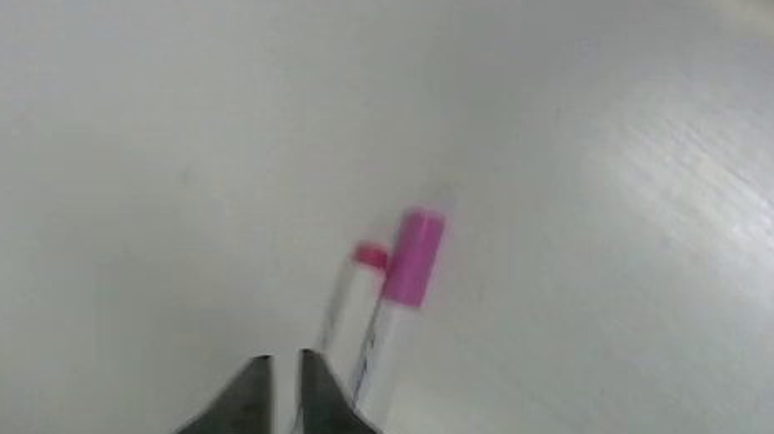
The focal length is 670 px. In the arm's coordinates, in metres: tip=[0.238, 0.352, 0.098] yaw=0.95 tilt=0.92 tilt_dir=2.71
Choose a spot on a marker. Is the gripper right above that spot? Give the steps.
Marker: at (386, 346)
Spot straight below the gripper: (344, 347)
Offset right in the picture: about 0.013 m
Offset up in the picture: about 0.001 m
Picture right, in the arm's axes = (cos(yaw), sin(yaw)) = (cos(0.95), sin(0.95)) = (0.582, 0.813)
Picture up, in the arm's axes = (-sin(yaw), cos(yaw)) = (-0.813, 0.582)
Move = offset right * picture right + offset up * picture up = 0.013 * (0.582, 0.813) + 0.001 * (-0.813, 0.582) = (0.007, 0.011) m
Target = tip + move = (0.238, 0.352) + (0.007, 0.011) = (0.245, 0.363) m
Length of the move = sqrt(0.007^2 + 0.011^2) = 0.013 m
Lined up (within 0.02 m)? 0.013 < 0.02, so yes
